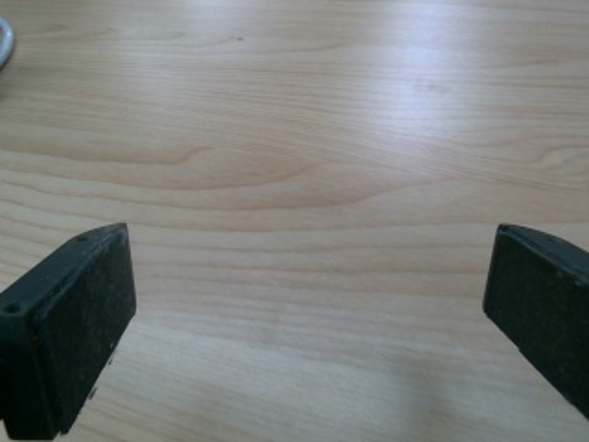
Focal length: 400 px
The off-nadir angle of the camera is 36 deg.
